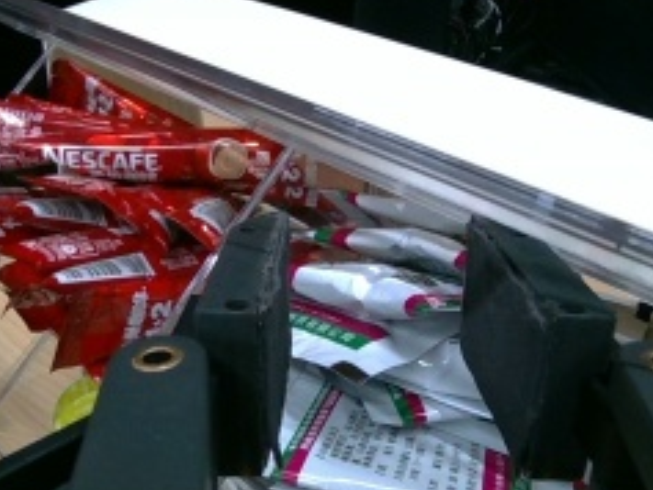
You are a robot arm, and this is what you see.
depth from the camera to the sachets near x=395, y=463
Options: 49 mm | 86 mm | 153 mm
153 mm
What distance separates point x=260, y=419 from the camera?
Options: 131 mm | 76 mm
76 mm
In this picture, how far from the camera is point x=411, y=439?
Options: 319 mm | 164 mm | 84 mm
164 mm
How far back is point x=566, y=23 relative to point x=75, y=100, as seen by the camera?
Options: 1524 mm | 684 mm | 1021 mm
1524 mm
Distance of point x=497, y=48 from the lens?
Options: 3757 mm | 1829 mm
1829 mm
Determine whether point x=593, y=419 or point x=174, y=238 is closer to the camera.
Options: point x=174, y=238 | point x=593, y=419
point x=593, y=419
